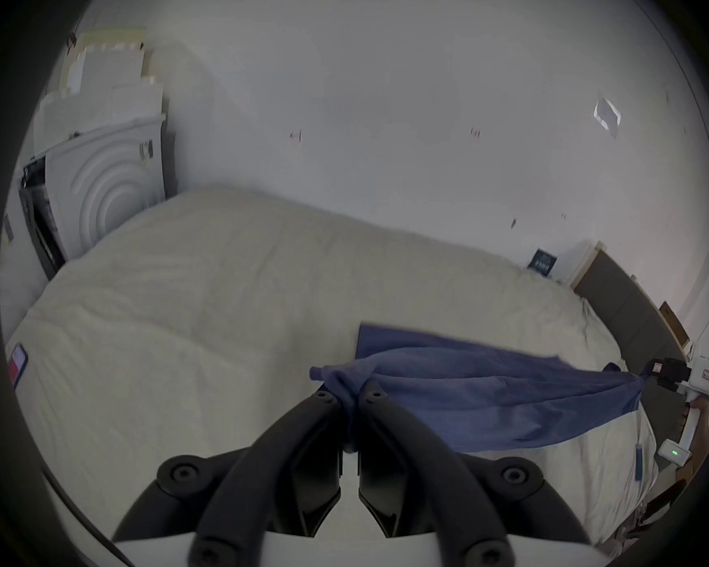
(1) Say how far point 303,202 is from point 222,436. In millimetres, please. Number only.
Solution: 852
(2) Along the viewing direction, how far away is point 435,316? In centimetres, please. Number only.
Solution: 50.3
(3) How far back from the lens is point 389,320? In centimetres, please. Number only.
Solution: 46.0
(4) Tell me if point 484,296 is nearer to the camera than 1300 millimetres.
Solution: yes
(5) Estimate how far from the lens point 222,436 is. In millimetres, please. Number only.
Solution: 221
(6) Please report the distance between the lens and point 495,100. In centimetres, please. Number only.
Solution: 55.6
